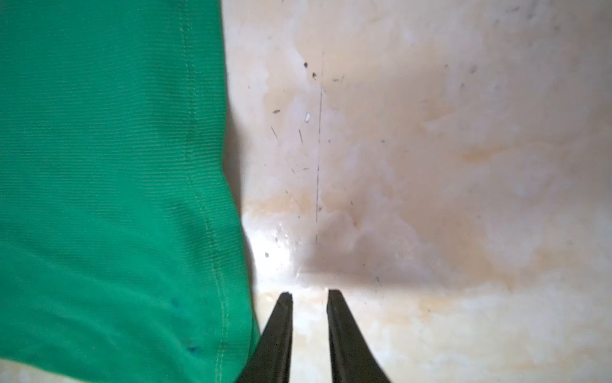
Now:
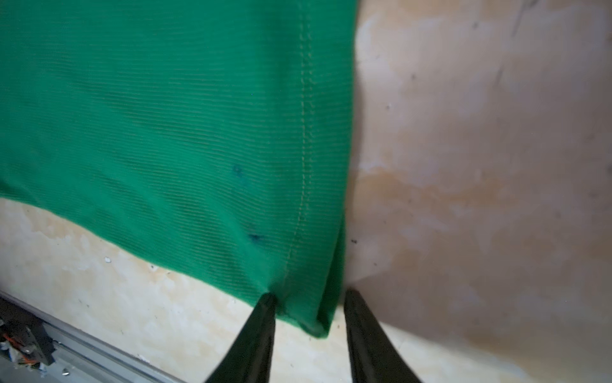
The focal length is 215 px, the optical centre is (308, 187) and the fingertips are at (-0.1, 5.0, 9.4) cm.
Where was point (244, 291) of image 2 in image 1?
out of view
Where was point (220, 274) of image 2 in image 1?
[168, 381]
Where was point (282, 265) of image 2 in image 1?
[214, 366]
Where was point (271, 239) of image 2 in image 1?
[204, 348]
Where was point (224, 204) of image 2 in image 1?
[166, 326]
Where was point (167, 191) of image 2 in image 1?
[117, 321]
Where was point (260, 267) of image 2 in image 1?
[199, 370]
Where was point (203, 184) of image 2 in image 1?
[149, 312]
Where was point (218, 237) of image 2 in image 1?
[163, 353]
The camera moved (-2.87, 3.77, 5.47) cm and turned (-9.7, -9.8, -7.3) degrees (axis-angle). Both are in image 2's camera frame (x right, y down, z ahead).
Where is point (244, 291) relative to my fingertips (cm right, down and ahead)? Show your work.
Match in image 1: out of view, so can't triangulate
Depth by eye ≈ 10.4 cm
Right of the camera ≈ -3.1 cm
Down from the camera ≈ 4.7 cm
Offset = (right, down, depth) - fingertips = (-3.1, 4.7, 10.4) - (-0.1, 5.0, 9.4) = (-3.0, -0.3, 1.0) cm
Is that point where the fingertips would close? maybe
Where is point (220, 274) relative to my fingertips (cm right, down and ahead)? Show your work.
Match in image 1: (168, 381)
Lens distortion: small, but non-square pixels can throw off triangulation
Depth by eye ≈ 10.4 cm
Right of the camera ≈ -4.3 cm
Down from the camera ≈ 3.9 cm
Offset = (right, down, depth) - fingertips = (-4.3, 3.9, 10.4) - (-0.1, 5.0, 9.4) = (-4.2, -1.1, 1.0) cm
Is that point where the fingertips would close? maybe
